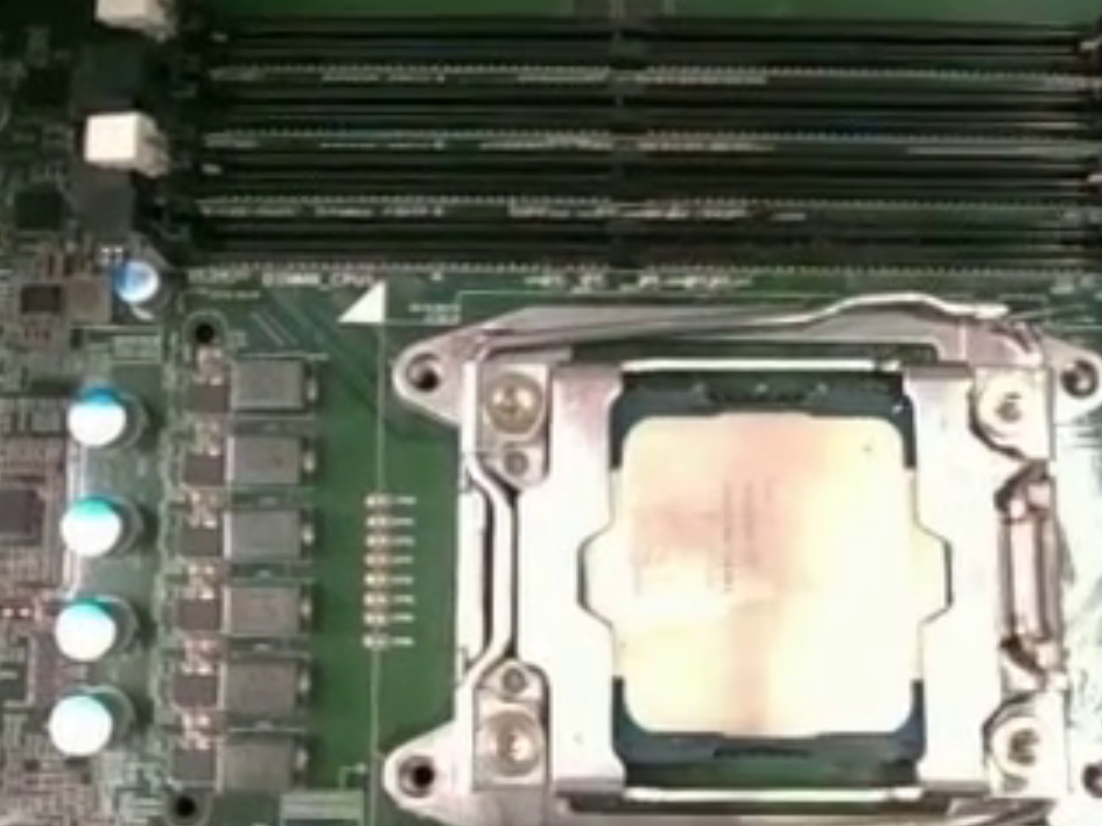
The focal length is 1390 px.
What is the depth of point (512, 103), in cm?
20.3
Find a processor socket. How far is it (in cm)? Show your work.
Pixel: (767, 561)
Edges: (460, 577), (1061, 577)
Apparent size = 1061 - 460 = 601 px
Physical size ≈ 8.3 cm
Distance = focal length · physical size / apparent size = 1390 · 8.3 / 601 = 19.2 cm
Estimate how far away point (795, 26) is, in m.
0.20
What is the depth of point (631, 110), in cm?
20.2
